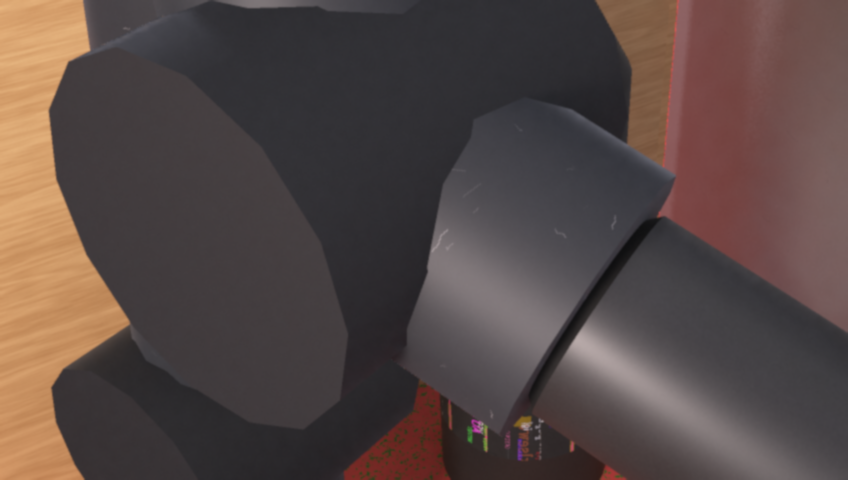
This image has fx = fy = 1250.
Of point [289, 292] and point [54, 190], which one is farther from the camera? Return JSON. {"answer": "point [54, 190]"}
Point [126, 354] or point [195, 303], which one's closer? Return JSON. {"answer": "point [195, 303]"}
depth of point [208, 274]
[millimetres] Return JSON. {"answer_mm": 272}
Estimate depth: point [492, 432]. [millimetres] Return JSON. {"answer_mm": 605}
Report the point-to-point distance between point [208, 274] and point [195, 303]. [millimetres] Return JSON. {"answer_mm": 13}
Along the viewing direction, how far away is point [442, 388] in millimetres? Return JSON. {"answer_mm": 279}
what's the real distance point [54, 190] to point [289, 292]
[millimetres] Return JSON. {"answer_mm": 312}
